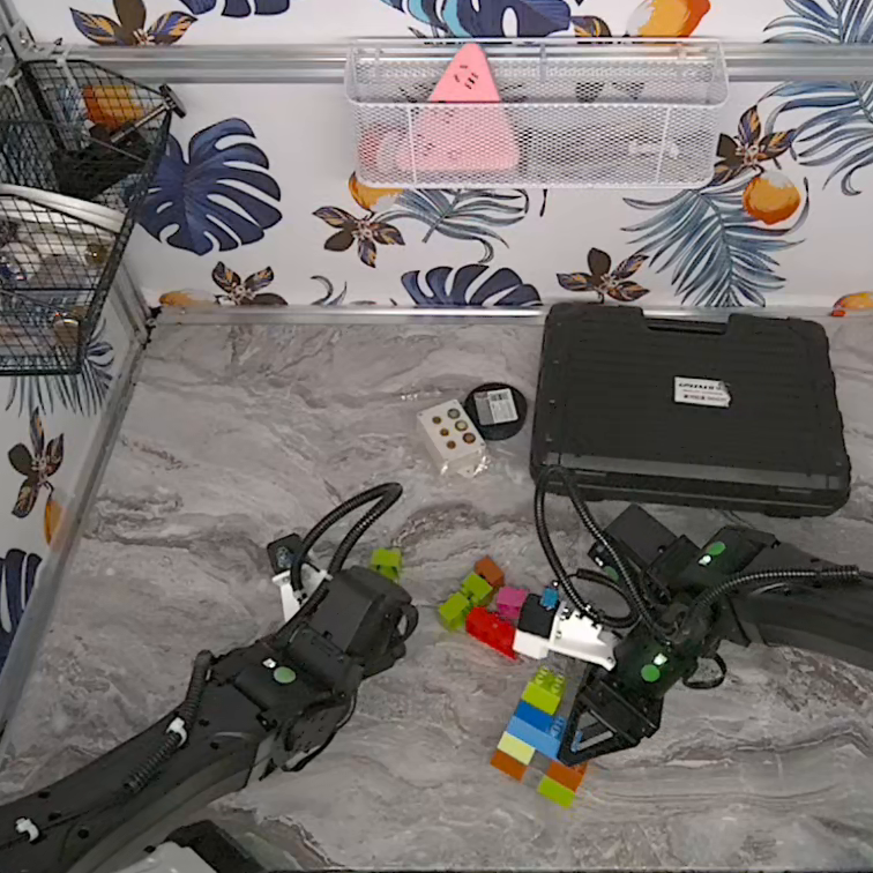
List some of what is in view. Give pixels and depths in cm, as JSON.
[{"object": "black plastic tool case", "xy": [733, 408], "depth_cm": 105.2}, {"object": "black round tape measure", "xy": [498, 409], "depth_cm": 111.3}, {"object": "black wire basket", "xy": [2, 254], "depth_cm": 85.0}, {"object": "pink triangle card", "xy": [465, 119], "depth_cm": 93.4}, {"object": "white remote control", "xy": [448, 430], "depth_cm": 106.9}]
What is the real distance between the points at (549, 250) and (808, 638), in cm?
73.9
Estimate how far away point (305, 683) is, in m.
0.622
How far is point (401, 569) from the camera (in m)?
0.979
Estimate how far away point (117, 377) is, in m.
1.234
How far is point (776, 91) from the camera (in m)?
1.006
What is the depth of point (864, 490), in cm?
105.6
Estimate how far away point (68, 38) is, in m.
0.947
